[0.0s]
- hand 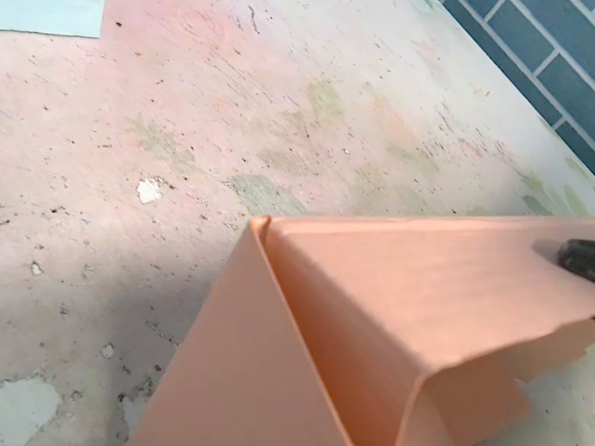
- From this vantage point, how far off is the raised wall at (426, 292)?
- About 3.2in.
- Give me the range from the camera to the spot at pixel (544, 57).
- About 26.5in.
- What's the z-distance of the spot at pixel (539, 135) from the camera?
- About 22.6in.
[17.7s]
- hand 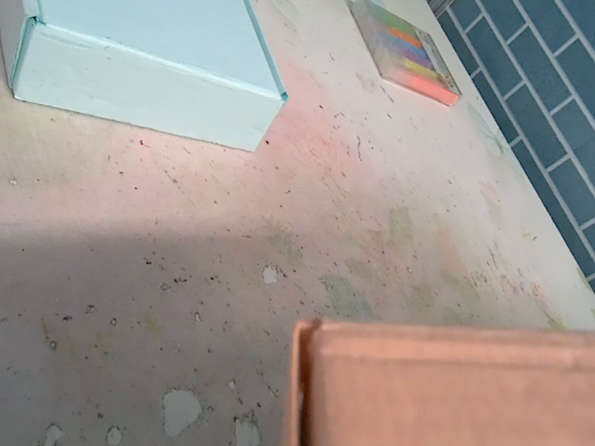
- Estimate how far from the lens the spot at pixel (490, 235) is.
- About 21.3in.
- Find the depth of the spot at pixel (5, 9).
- About 10.1in.
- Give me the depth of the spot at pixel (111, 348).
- About 8.5in.
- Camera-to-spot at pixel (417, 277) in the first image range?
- About 3.3in.
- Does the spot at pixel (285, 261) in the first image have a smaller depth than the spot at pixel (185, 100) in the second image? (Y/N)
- Y.
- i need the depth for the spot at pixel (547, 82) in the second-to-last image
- About 26.6in.
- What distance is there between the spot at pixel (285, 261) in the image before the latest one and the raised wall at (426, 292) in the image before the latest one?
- About 0.9in.
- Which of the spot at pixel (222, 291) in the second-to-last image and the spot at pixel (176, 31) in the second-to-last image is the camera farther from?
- The spot at pixel (176, 31) in the second-to-last image.
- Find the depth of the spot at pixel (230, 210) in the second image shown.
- About 12.1in.
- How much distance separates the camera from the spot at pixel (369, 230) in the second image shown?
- About 15.7in.
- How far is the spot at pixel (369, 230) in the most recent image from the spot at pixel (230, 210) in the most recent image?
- About 5.2in.
